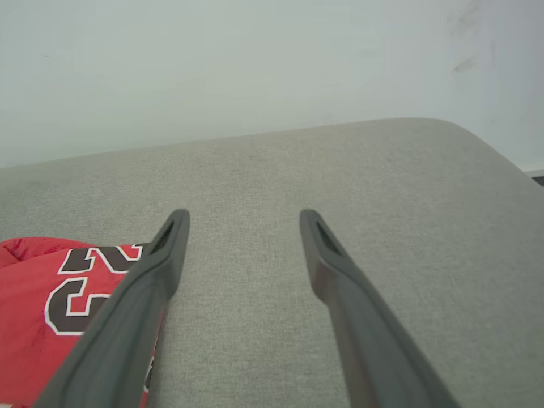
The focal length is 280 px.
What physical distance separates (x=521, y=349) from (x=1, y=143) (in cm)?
100.6

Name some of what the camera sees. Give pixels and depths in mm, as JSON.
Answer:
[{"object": "garment", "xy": [3, 323], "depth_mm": 190}]

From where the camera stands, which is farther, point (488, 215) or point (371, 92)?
point (371, 92)

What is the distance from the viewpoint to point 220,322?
229mm

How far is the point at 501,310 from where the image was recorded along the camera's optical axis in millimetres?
234

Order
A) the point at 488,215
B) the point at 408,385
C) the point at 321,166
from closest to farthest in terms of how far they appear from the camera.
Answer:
the point at 408,385 → the point at 488,215 → the point at 321,166

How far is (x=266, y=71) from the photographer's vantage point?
0.57 m

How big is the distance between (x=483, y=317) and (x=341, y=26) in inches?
20.57

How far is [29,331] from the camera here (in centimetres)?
18.8

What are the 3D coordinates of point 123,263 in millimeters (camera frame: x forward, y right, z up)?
(226, -126, -51)

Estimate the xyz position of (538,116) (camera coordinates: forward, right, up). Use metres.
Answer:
(0.678, 0.612, 0.201)

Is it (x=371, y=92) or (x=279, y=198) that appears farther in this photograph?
(x=371, y=92)

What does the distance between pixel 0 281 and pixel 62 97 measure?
527mm

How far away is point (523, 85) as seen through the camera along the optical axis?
2.071ft

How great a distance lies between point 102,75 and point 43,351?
55.8 centimetres

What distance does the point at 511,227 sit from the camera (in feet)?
0.97

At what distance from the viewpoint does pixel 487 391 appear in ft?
0.65

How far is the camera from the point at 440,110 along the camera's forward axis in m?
0.66
